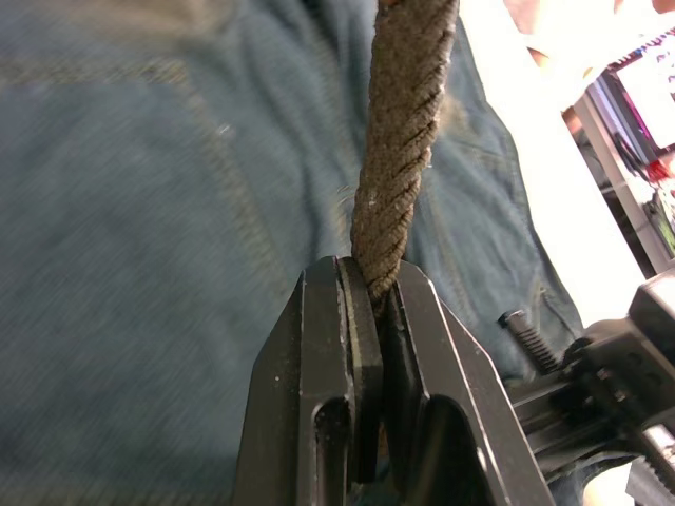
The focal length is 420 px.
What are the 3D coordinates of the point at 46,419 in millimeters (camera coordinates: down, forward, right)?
(46, 114, -79)

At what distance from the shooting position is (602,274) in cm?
46.1

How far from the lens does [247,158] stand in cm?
19.5

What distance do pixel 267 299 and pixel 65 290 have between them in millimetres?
72

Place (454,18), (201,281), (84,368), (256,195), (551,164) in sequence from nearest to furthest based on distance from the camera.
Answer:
(454,18) < (84,368) < (201,281) < (256,195) < (551,164)

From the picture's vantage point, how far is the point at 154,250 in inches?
5.95

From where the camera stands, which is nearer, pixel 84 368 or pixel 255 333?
pixel 84 368

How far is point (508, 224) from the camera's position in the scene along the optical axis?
0.342m

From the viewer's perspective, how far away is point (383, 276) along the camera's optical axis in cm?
7.6

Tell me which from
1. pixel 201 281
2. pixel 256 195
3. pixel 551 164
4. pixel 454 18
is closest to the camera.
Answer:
pixel 454 18

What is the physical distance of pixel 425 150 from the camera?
0.071 meters

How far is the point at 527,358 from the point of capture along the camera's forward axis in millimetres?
253

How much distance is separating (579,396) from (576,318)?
0.197 metres

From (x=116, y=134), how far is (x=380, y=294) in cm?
13.3

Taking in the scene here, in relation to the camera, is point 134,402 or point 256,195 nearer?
point 134,402

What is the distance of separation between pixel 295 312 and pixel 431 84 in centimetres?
4.3

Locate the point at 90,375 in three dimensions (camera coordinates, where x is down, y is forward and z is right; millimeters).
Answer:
(38, 124, -73)

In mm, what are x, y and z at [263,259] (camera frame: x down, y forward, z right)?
(4, 179, -31)

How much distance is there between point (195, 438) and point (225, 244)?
73 millimetres

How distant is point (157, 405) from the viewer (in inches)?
5.19

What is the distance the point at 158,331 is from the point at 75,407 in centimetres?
3.2

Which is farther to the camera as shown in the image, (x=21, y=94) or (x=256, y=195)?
(x=256, y=195)

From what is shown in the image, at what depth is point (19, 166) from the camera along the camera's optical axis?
0.438 feet
